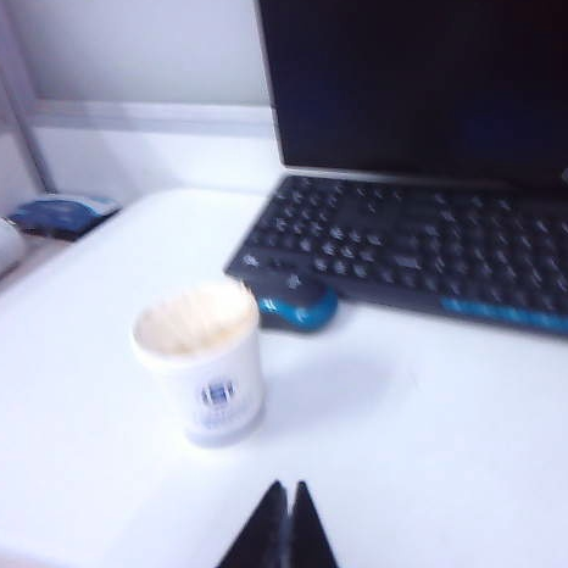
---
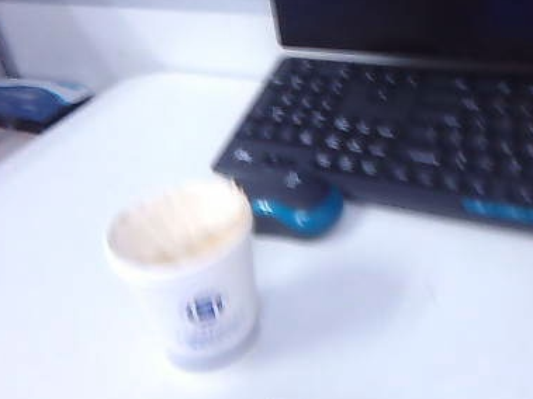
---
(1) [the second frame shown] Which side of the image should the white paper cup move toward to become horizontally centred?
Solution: right
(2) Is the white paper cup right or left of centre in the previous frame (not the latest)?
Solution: left
